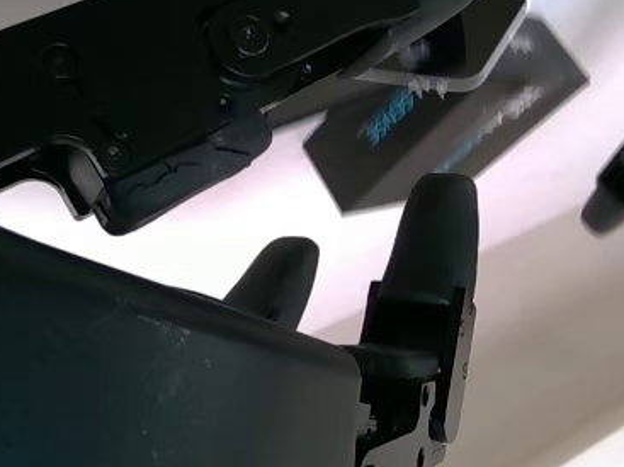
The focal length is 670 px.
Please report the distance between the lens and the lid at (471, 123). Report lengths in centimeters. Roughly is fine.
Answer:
26 centimeters
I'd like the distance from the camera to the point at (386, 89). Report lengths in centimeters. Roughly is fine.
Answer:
26 centimeters
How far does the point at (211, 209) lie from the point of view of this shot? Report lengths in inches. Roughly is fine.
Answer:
12 inches
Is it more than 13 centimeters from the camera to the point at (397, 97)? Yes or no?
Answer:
yes
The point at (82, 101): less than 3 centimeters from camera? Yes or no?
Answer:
no
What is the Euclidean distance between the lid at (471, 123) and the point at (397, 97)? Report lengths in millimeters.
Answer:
32 millimeters
